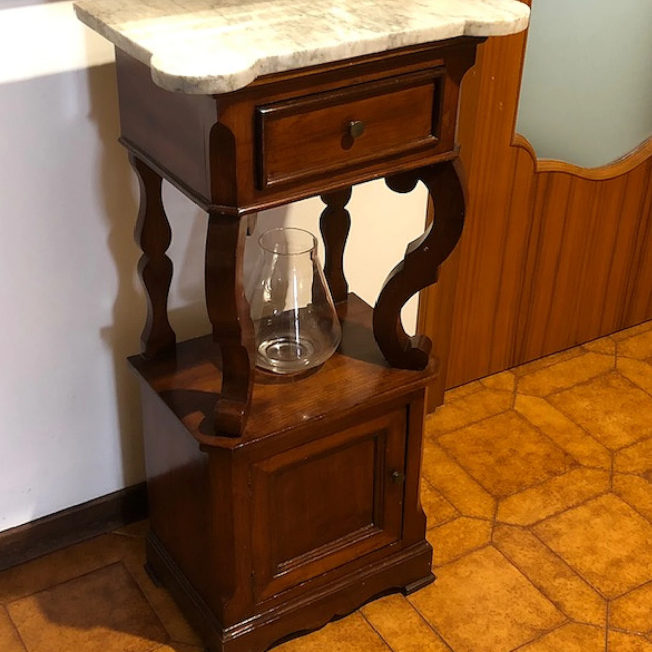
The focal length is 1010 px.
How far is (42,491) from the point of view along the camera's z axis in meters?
2.03

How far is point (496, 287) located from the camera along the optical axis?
2531 mm

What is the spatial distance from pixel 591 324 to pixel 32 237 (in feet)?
5.38

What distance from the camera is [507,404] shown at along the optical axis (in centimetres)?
257

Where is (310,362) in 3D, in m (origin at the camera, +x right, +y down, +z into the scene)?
(-0.03, 0.07, 1.79)

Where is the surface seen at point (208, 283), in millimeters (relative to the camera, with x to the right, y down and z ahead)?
(-172, -62, 1468)

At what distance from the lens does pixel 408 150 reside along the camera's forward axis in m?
1.52

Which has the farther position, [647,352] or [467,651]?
[647,352]

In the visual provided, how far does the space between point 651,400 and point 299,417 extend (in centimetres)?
129

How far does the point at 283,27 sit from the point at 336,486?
2.73 ft

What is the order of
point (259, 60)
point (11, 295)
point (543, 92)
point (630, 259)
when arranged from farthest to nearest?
point (630, 259) > point (543, 92) > point (11, 295) > point (259, 60)

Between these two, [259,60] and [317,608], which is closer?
[259,60]

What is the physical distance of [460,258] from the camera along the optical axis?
2393mm

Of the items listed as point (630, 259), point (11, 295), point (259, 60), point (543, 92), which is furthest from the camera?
point (630, 259)

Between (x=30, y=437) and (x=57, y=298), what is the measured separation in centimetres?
30

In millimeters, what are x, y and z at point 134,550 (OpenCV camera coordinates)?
(-401, 471, 2103)

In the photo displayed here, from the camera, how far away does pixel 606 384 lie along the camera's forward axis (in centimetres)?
266

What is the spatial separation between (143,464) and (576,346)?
1.31 metres

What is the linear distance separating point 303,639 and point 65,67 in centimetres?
112

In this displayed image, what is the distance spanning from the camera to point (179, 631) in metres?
1.91

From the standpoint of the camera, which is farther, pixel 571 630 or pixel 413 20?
pixel 571 630

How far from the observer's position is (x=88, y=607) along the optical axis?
196 cm

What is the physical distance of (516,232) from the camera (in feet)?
8.13
